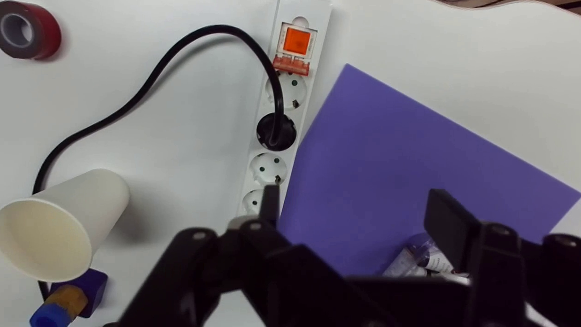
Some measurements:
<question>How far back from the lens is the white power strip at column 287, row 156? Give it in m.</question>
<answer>Maybe 0.353 m.</answer>
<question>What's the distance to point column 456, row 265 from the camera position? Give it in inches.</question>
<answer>That's 5.3 in.</answer>
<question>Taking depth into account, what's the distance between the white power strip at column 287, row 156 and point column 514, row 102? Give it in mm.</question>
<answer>About 252 mm.</answer>
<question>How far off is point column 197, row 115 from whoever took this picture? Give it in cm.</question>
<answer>I'd estimate 37.0 cm.</answer>
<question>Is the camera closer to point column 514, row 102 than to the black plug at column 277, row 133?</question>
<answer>No.</answer>
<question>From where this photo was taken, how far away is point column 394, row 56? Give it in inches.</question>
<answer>It's about 13.7 in away.</answer>
